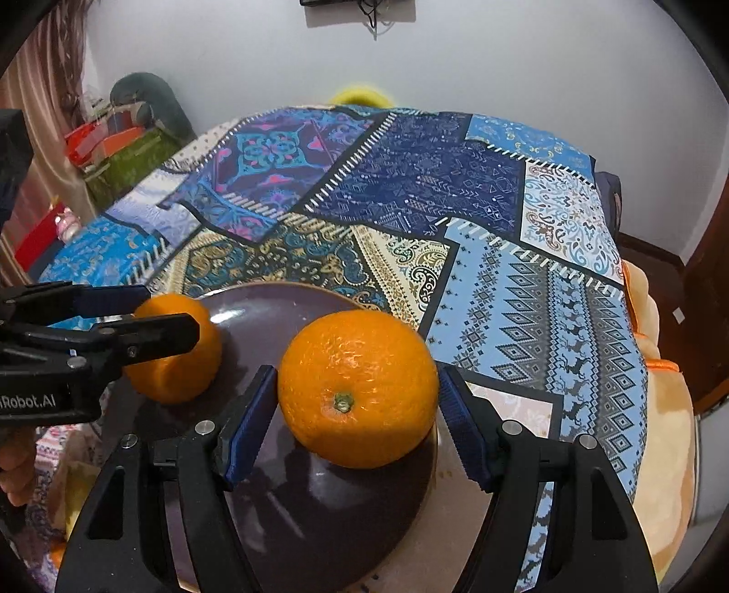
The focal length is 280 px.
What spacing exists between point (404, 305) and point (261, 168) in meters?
0.250

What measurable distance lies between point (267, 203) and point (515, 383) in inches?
10.88

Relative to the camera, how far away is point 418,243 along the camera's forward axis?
21.8 centimetres

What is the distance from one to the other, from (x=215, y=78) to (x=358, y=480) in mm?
1499

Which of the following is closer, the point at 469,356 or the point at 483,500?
the point at 483,500

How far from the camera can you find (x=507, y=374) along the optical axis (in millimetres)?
146

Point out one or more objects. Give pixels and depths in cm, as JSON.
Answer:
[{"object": "bedspread", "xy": [524, 282], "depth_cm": 19.1}, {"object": "plate", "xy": [273, 310], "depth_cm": 17.4}]

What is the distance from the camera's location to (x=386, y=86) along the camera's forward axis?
857mm

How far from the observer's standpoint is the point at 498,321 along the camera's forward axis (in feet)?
0.560

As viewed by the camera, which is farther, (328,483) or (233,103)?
(233,103)

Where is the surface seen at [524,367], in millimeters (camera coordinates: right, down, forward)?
(103, 40, 147)

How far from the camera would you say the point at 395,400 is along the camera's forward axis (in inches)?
3.41

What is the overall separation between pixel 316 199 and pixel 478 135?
227 millimetres

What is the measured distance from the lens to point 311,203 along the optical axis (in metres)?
0.272

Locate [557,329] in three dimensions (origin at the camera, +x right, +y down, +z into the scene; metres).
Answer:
(0.141, 0.019, 0.159)

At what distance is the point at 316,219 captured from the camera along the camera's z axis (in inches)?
10.09

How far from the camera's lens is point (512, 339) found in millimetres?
161

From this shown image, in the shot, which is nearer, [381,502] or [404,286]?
[381,502]
